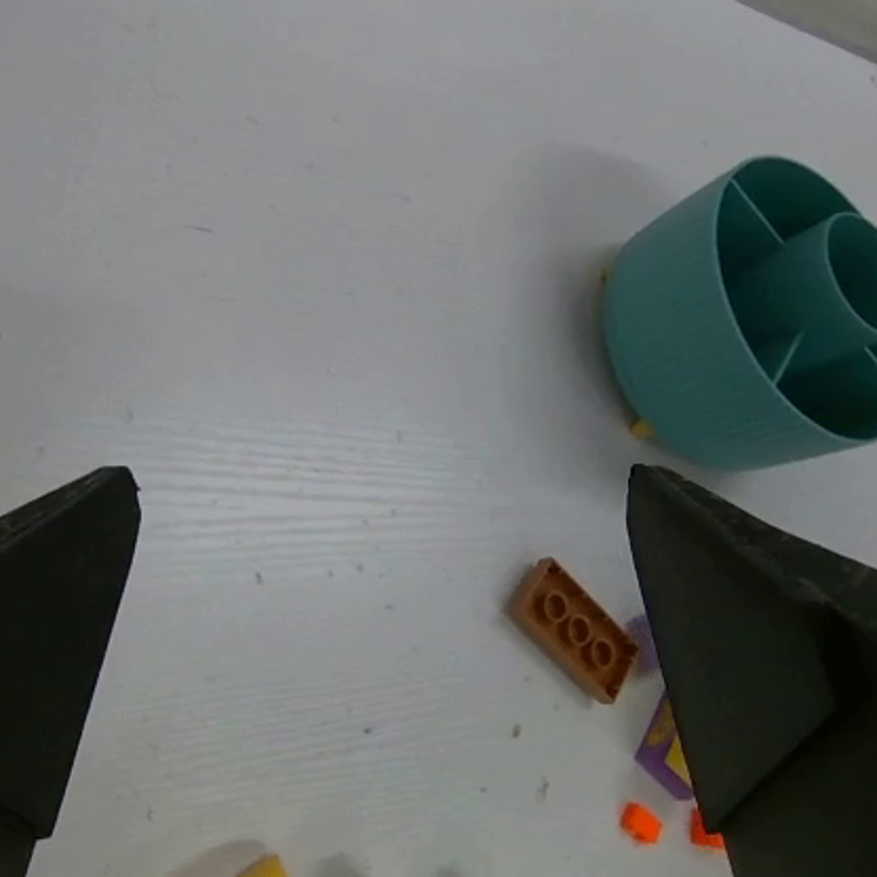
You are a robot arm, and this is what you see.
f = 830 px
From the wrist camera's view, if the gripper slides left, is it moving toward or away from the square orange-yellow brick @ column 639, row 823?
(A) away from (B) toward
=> A
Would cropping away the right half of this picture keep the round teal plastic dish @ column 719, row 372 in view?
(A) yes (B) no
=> B
